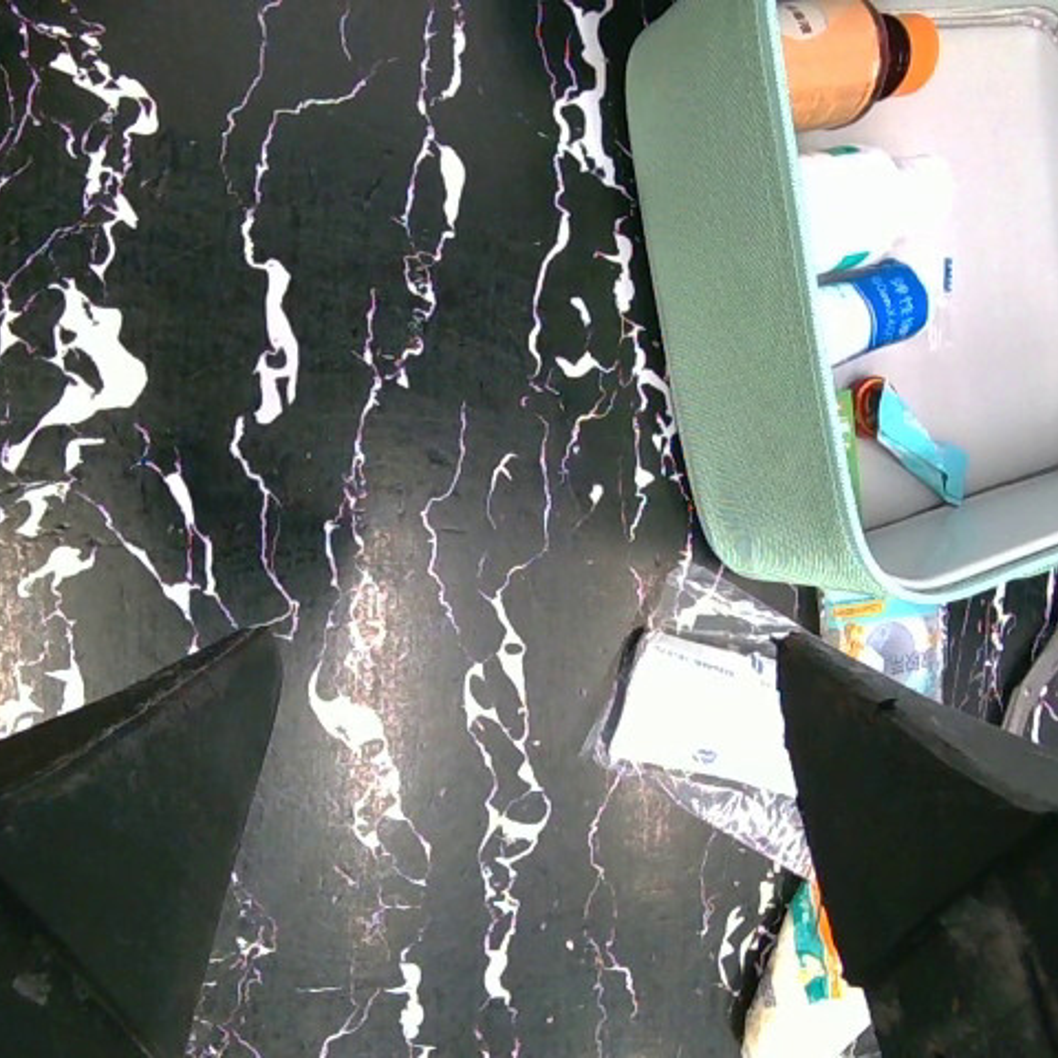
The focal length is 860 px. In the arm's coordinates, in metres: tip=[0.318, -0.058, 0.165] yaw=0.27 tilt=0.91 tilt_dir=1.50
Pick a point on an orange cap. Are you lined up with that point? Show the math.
Orange cap: at (913, 82)
Where the gripper would land, going straight down: (346, 580)
Error right in the image: about 0.204 m
Error up in the image: about 0.189 m
Image right, in the arm's axes = (cos(yaw), sin(yaw)) = (cos(0.27), sin(0.27)) = (0.964, 0.267)
Image up, in the arm's axes = (-sin(yaw), cos(yaw)) = (-0.267, 0.964)
Move = error right * image right + error up * image up = 0.204 * (0.964, 0.267) + 0.189 * (-0.267, 0.964) = (0.146, 0.237) m
New position = tip + move = (0.318, -0.058) + (0.146, 0.237) = (0.464, 0.179) m
Distance to move = sqrt(0.146^2 + 0.237^2) = 0.278 m
Lined up (within 0.02 m)? 0.278 >= 0.02, so no
